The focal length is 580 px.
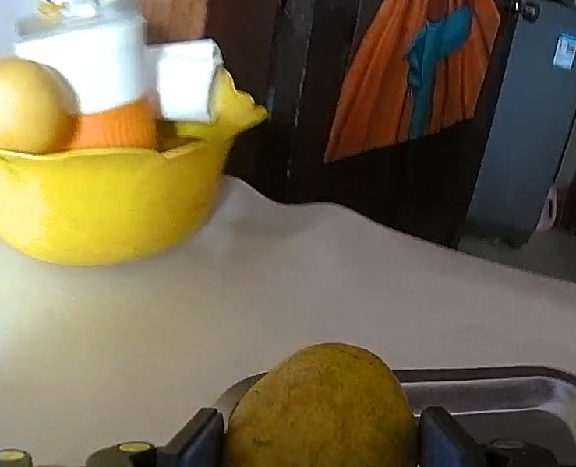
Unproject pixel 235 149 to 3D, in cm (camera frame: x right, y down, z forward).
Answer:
(-5.6, -9.1, 61.8)

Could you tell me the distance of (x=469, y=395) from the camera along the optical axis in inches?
10.91

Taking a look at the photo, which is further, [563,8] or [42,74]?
[563,8]

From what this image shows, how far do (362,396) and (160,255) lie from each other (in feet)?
0.908

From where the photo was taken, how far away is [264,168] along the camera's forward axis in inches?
28.48

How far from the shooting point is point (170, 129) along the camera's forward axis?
1.301ft

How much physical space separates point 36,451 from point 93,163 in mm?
145

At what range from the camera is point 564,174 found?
7.086ft

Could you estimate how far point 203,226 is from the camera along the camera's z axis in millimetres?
425

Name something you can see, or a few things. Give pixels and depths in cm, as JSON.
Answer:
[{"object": "small white carton", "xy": [187, 80], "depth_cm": 38.2}, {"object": "white tablecloth", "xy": [175, 333], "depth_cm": 31.9}, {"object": "large yellow-green fruit", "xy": [319, 454], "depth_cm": 11.8}, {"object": "yellow bowl", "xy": [97, 201], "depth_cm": 31.0}, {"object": "orange-and-white cup", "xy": [109, 92], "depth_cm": 32.2}, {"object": "pale yellow round fruit", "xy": [19, 107], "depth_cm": 26.8}]

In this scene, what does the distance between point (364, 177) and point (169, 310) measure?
2.093 feet

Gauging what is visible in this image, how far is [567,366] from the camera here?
1.112 ft

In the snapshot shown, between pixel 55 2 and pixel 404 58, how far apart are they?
632 mm

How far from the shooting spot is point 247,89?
1.963 feet

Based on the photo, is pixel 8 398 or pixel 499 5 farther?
pixel 499 5

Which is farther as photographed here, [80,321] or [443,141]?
[443,141]

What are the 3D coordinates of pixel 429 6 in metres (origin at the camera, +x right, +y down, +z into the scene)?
(0.220, -0.367, 0.858)

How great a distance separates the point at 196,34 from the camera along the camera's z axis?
441 millimetres
